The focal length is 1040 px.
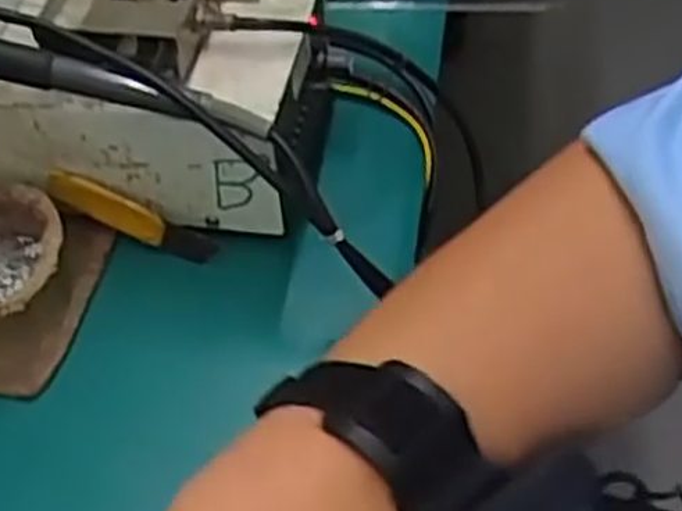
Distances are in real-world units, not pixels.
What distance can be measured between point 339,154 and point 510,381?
8.00 inches

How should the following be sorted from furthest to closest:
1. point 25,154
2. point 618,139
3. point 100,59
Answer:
1. point 25,154
2. point 100,59
3. point 618,139

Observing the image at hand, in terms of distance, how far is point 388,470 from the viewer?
0.311 m

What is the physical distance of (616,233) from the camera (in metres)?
0.349

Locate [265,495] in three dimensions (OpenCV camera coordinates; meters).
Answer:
(-0.022, 0.072, 0.308)

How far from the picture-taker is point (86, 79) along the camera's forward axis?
42.9cm

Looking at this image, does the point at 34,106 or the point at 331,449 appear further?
the point at 34,106

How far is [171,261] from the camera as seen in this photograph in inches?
18.81

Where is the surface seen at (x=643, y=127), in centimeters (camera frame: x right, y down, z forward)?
(10.4, -4.4, 36.7)

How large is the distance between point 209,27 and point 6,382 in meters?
0.178

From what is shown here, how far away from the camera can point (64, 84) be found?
0.432 metres

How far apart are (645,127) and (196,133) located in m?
0.180

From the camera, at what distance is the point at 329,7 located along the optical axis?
0.605m

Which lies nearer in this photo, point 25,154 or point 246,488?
point 246,488

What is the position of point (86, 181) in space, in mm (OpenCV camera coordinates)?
(-116, -34, 473)

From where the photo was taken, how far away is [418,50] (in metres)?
0.619

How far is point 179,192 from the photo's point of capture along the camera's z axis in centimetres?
46.9

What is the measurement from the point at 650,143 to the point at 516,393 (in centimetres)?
9.9

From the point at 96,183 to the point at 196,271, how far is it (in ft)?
0.198

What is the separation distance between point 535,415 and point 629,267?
5.7 cm

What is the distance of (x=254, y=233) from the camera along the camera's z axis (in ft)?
1.570

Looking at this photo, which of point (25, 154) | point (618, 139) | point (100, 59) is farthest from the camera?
point (25, 154)
